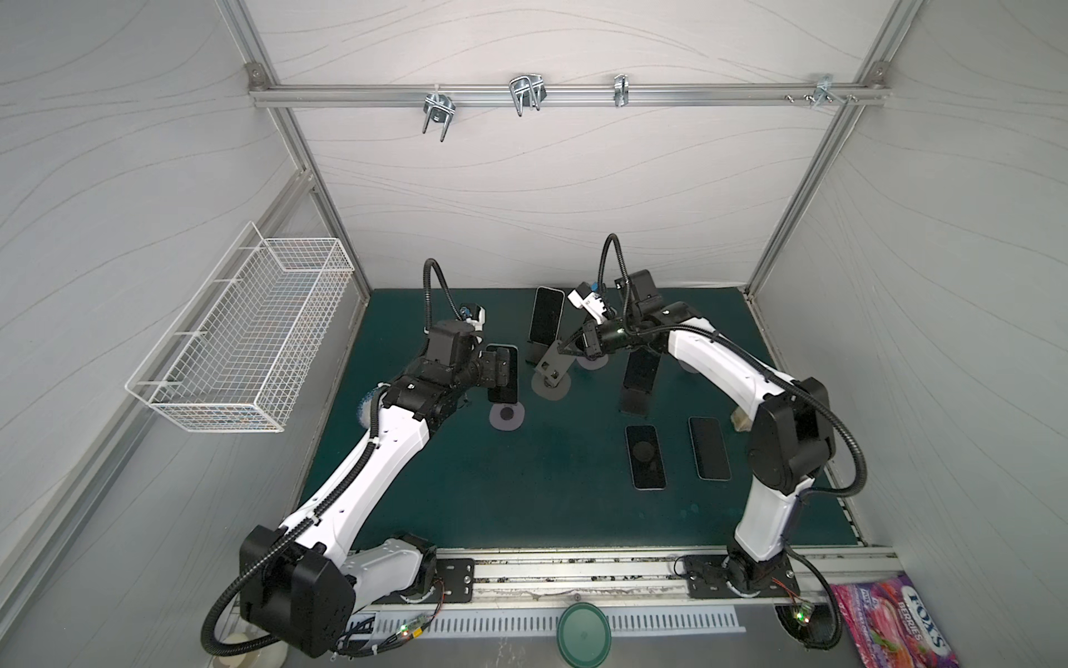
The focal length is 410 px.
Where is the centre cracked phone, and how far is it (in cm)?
(646, 463), 90.1 cm
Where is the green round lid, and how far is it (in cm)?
(584, 628), 62.0 cm
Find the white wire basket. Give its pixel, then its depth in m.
(238, 358), 0.692 m
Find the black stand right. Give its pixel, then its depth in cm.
(629, 403), 101.1 cm
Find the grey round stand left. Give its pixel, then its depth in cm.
(505, 416), 97.6 cm
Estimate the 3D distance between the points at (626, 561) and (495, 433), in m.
0.381
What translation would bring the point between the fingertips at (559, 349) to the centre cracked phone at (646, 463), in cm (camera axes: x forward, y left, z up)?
7.3, -19.5, -25.7
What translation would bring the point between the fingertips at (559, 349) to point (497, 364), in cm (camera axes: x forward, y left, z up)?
-10.1, 11.6, -2.0
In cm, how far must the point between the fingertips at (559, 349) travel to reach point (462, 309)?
23.5
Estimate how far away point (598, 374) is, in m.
1.088
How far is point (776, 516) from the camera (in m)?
0.576
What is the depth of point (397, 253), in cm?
114.5
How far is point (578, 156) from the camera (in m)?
0.934
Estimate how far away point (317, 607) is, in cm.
38.2
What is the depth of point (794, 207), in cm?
103.9
